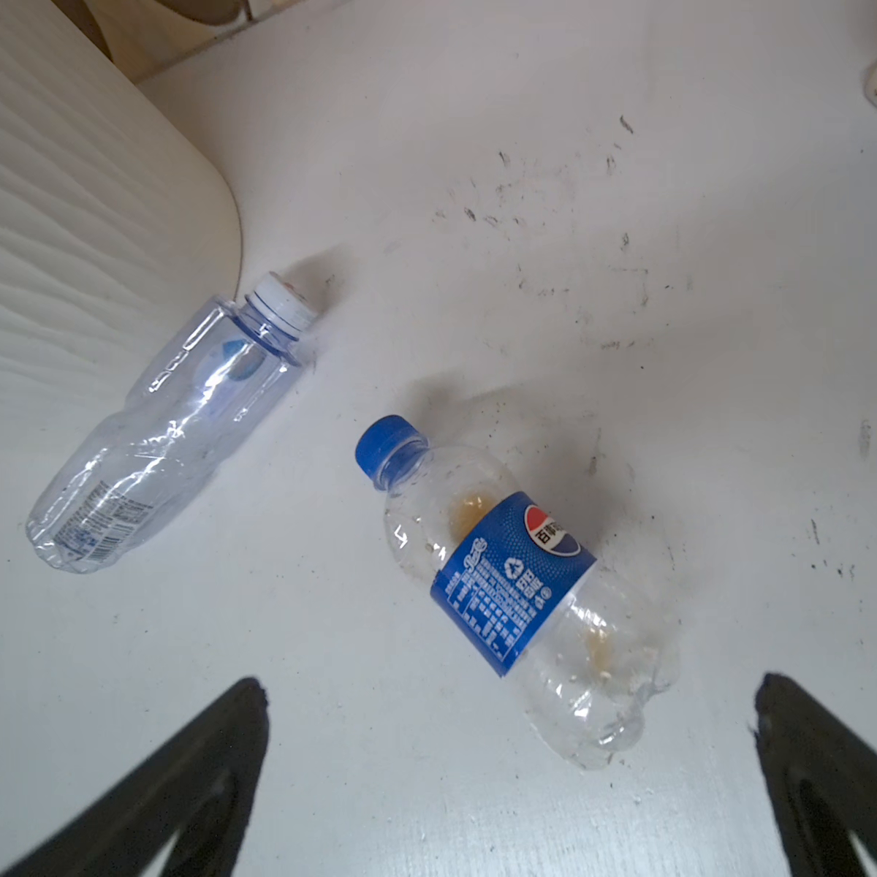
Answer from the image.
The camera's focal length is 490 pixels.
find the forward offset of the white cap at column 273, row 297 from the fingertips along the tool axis 19.5 cm
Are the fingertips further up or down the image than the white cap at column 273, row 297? down
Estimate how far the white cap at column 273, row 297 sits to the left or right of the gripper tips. 12.4 cm left
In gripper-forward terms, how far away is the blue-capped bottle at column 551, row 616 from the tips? 6.7 cm
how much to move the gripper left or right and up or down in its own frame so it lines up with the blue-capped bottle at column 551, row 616 1.5 cm right, 4.6 cm down
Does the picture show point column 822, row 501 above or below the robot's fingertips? above
